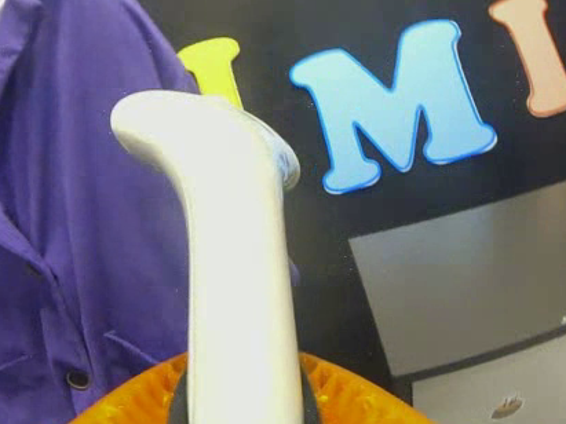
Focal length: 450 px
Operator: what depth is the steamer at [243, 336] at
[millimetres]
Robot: 111
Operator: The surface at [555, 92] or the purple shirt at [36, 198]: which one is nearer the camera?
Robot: purple shirt at [36, 198]
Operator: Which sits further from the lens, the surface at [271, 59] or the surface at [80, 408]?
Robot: surface at [271, 59]
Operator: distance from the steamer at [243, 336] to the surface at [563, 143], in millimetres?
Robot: 923
